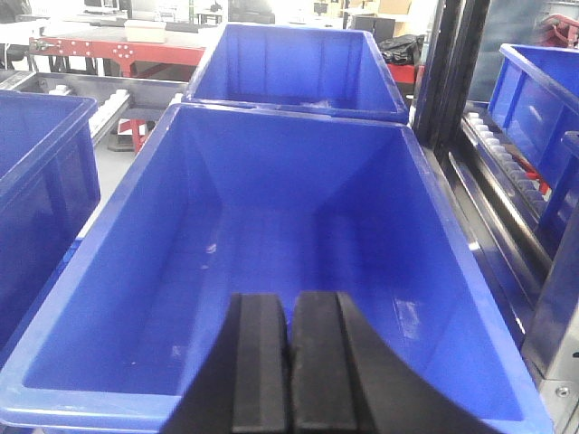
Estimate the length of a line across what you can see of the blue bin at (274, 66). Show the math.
Physical size ≈ 35.4 cm
Opposite edges: (201, 59), (392, 78)
Size in pixels = √((392 − 201)² + (78 − 59)²) = 192 px
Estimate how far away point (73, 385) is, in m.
0.356
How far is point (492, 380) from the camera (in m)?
0.337
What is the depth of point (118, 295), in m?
0.442
